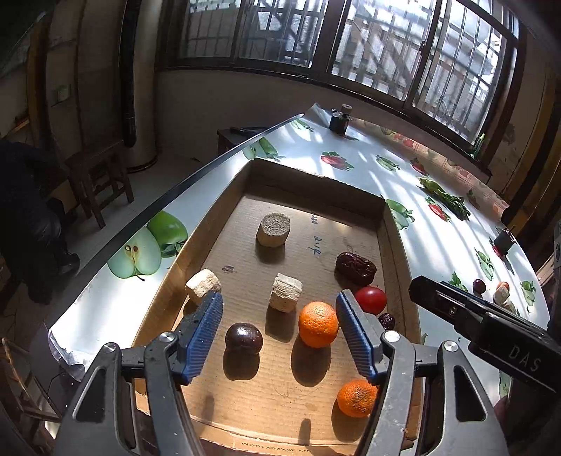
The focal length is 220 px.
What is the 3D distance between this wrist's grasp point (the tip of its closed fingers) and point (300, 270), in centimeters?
8.4

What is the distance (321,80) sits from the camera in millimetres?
1140

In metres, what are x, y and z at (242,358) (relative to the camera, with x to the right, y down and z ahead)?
(-0.029, 0.093, 0.144)

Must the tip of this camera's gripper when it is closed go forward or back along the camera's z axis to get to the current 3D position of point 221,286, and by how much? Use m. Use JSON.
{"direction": "forward", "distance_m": 0.054}

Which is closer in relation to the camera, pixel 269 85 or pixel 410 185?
pixel 410 185

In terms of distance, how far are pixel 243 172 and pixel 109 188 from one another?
5.439 ft

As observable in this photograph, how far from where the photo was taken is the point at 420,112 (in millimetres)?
1010

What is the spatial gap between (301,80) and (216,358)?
1416 millimetres

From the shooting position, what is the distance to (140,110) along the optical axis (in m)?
1.215

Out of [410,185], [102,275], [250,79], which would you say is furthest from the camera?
[250,79]

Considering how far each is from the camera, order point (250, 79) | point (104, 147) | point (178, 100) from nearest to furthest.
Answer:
point (104, 147)
point (250, 79)
point (178, 100)

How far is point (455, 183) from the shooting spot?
56.8 cm

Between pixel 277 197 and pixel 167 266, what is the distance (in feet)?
0.554

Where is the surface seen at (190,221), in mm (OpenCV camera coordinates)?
(-97, -16, 223)

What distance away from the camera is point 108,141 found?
980 millimetres

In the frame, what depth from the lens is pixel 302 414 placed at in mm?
119

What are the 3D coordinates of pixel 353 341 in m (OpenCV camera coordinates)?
(0.032, 0.045, 0.080)

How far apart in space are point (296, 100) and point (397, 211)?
116.4 cm

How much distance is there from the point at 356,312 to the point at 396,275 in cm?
15.6

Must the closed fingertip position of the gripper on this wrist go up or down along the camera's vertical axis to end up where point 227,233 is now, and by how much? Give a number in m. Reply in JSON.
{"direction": "up", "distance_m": 0.038}

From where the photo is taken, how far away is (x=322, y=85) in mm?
1056

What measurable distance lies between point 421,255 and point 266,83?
137.1 centimetres

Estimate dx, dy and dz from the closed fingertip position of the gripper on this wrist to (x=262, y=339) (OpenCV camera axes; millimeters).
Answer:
(-12, 40, 15)

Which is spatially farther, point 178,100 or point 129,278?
point 178,100

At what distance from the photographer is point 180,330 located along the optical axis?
0.265 feet

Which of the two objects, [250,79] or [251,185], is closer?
[251,185]

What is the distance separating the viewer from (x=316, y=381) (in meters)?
0.139
